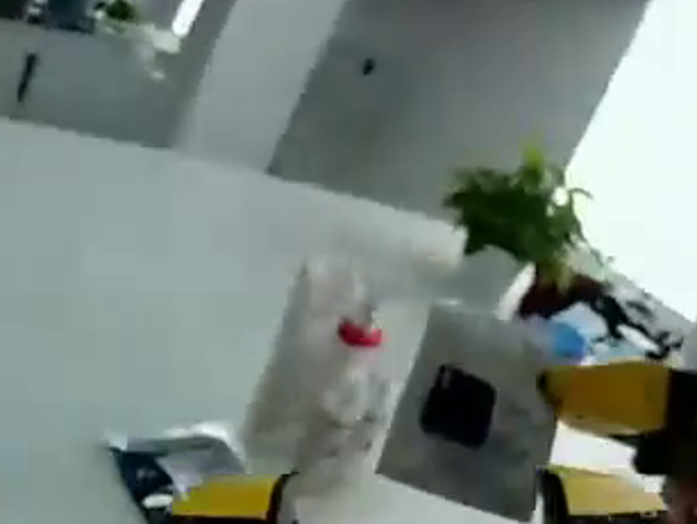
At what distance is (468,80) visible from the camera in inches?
107.83

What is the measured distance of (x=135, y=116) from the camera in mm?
1165

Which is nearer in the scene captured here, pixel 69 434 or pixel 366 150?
pixel 69 434

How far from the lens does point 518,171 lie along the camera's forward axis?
105.7cm

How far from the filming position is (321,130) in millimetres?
3507

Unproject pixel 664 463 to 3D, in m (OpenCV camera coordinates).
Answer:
(0.137, 0.090, 0.166)

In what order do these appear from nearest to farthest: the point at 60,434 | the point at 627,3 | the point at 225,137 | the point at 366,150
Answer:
the point at 60,434 < the point at 627,3 < the point at 225,137 < the point at 366,150

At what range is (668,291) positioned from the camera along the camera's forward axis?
1959mm

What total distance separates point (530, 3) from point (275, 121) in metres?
1.752

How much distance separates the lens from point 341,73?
3.403 meters

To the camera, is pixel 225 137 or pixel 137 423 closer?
pixel 137 423

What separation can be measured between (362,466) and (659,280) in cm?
216.9

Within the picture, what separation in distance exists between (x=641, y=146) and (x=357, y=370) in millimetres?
2362

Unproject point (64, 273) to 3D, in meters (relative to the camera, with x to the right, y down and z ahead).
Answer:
(-0.331, 0.012, 0.489)

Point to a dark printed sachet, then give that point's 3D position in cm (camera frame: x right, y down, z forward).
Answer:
[175, 472], at (-13.6, 15.9, 32.8)

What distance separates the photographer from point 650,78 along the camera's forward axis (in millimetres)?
2027

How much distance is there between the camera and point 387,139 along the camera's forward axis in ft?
10.246

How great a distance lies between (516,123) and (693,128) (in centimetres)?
100.9
